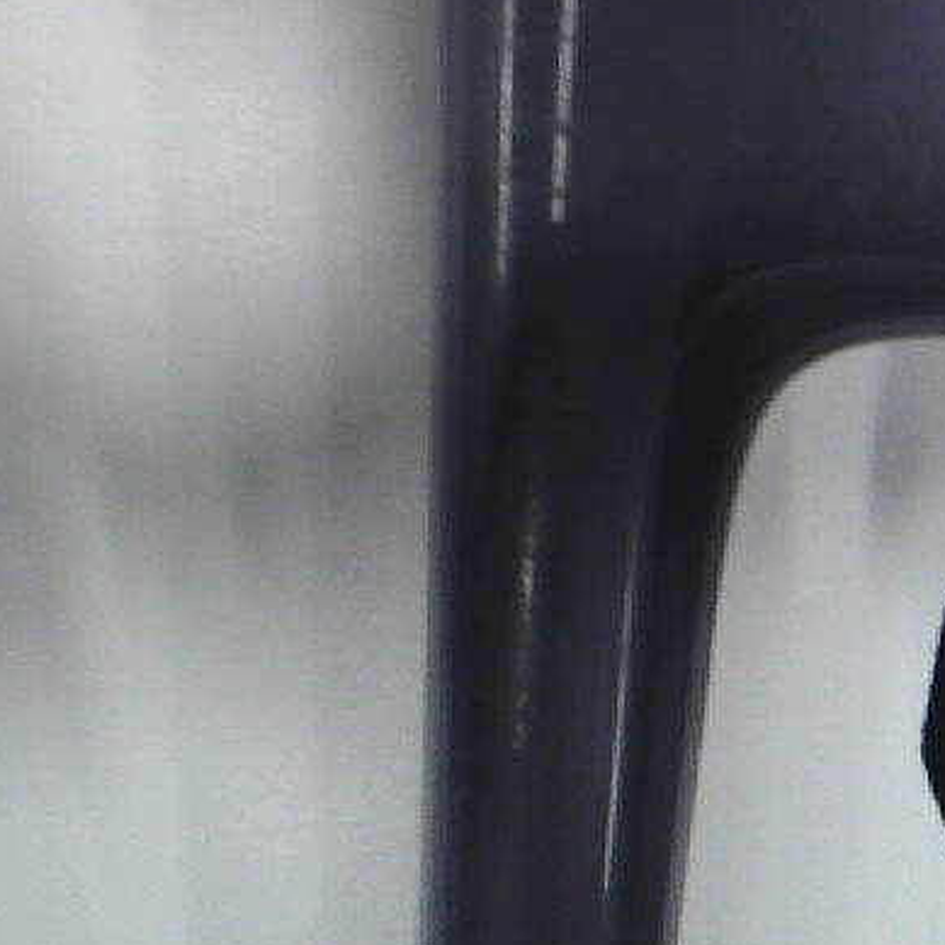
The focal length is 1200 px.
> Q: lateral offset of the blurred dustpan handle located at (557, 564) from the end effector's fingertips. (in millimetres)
15mm to the right or so.
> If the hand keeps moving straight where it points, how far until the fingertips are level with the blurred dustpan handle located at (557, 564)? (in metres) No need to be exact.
0.04m from the fingertips.
